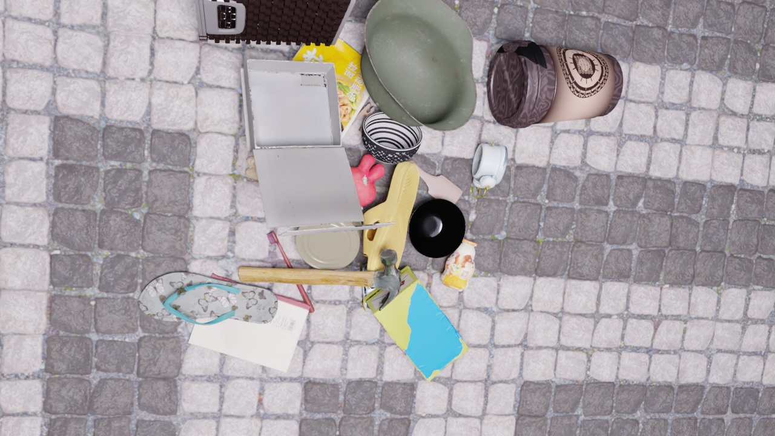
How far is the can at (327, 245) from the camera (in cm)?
110.0
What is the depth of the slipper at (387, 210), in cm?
112.3
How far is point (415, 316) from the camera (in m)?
1.123
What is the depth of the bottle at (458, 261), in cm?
118.8
